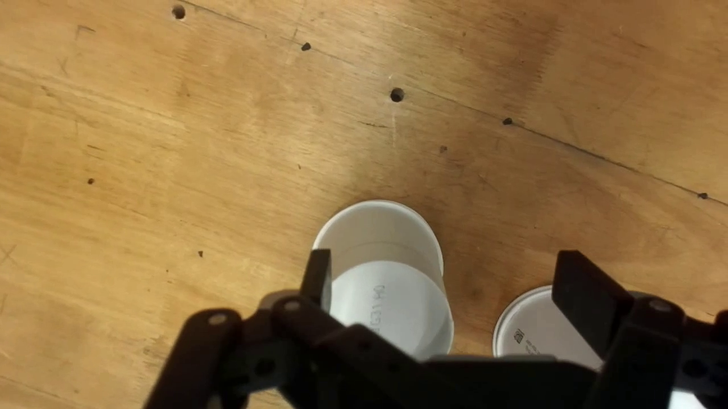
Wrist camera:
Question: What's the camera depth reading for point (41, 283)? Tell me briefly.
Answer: It's roughly 30.5 cm from the lens.

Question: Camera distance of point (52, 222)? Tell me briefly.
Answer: Around 30.0 cm.

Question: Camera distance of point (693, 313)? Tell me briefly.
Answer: 29.5 cm from the camera.

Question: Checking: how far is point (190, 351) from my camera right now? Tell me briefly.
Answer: About 9.5 cm.

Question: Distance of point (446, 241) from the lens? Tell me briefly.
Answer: About 29.5 cm.

